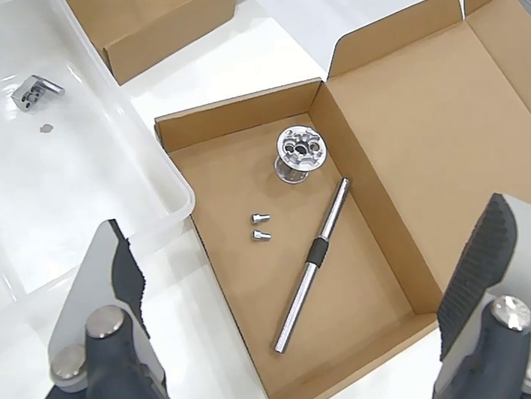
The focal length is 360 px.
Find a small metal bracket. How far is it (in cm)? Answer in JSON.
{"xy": [34, 92], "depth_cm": 40.2}
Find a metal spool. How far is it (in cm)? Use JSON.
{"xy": [297, 155], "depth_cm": 41.5}
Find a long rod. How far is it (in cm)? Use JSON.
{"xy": [311, 275], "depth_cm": 40.4}
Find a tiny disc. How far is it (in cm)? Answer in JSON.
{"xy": [45, 126], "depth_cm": 39.8}
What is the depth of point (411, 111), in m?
0.443
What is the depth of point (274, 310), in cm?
39.1
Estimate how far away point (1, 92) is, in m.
0.398
